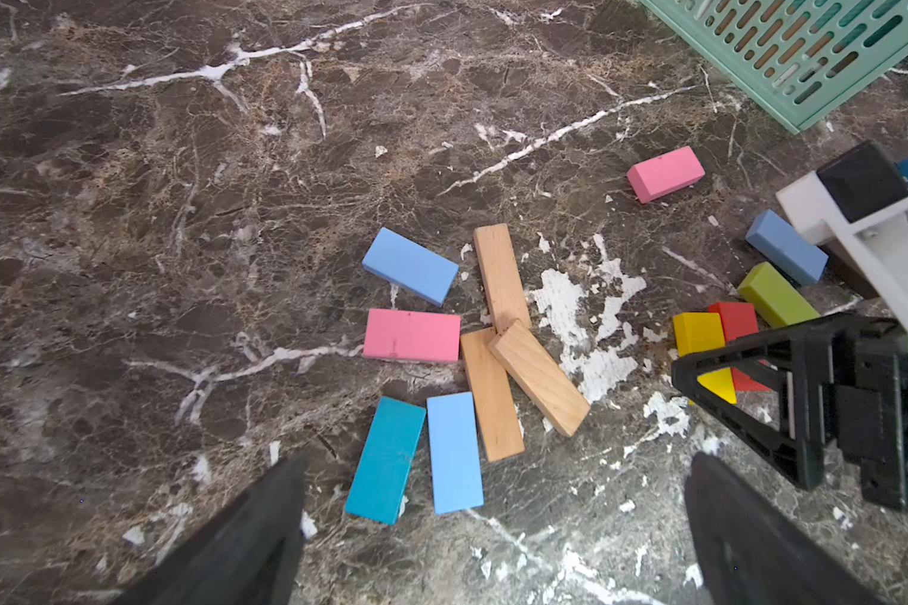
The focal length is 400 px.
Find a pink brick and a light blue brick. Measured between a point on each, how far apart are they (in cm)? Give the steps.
Pink brick: pixel (663, 174), depth ~ 33.4 cm
Light blue brick: pixel (397, 259), depth ~ 27.7 cm
Offset in the image plane ~ 21.8 cm
Depth offset = 33.4 - 27.7 = 5.7 cm
Straight-line distance = sqrt(offset in the image plane**2 + depth offset**2) = sqrt(21.8**2 + 5.7**2) = 22.5 cm
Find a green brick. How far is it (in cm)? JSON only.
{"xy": [779, 303], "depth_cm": 31.0}
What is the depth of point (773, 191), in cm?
36.8
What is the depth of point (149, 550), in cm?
21.6
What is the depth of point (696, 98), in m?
0.392
